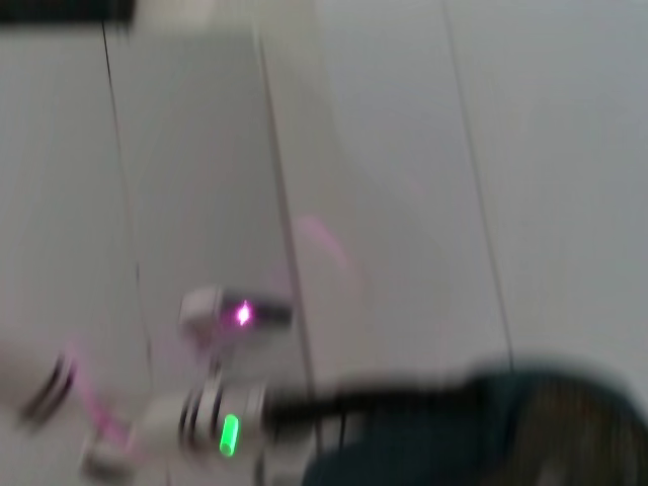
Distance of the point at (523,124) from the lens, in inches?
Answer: I'd estimate 28.4 in.
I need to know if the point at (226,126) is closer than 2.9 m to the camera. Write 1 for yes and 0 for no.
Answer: 1
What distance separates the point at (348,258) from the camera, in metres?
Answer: Approximately 1.239 m.
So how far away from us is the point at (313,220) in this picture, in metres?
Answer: Somewhere near 1.409 m.
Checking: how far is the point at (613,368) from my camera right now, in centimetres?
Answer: Roughly 65.0 cm.
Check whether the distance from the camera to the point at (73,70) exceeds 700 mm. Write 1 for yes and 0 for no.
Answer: 1
